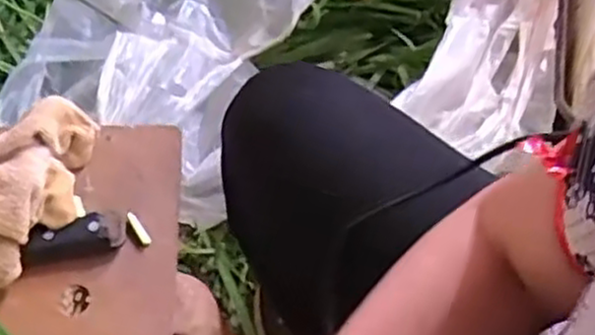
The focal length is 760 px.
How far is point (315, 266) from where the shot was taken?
0.569m

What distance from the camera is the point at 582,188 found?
316mm

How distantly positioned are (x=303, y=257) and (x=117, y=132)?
0.580 ft

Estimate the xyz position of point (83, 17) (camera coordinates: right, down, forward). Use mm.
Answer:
(-256, -178, 921)

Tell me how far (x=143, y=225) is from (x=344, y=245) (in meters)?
0.146

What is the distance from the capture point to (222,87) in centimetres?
86.7

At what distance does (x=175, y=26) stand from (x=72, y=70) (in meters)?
0.167

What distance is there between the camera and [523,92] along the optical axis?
0.783 metres

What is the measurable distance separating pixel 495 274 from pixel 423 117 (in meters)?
0.388

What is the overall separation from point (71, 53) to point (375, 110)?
1.486 feet

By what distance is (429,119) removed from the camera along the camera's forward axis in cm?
76.5

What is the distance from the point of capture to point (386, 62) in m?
0.923

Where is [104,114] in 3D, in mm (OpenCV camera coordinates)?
(-195, -53, 775)

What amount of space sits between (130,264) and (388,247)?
18.3 centimetres

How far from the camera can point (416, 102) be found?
2.436 feet

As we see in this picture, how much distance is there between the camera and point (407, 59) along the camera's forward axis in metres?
0.911

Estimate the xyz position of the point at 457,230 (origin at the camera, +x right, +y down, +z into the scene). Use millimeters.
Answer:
(86, 34, 411)

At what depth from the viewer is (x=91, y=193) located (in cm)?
56.7
